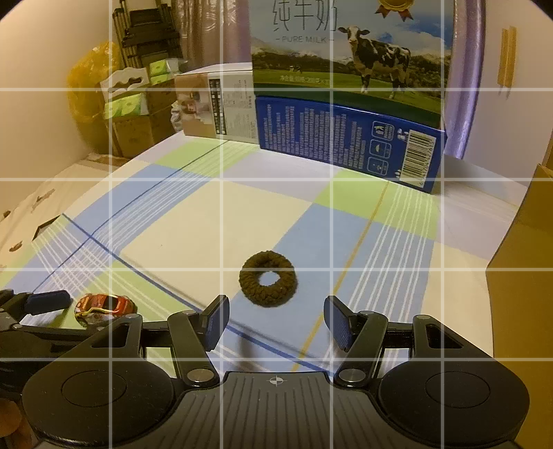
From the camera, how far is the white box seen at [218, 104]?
398 mm

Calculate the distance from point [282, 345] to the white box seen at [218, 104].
396 mm

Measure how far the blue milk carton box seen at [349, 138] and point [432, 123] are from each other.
117 mm

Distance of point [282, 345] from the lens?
173 mm

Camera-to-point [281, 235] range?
257 mm

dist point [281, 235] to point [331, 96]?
202 mm

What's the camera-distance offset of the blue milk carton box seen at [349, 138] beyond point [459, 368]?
271 mm

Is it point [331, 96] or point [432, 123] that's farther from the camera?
point [331, 96]

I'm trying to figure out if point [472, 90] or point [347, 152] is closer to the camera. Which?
point [347, 152]

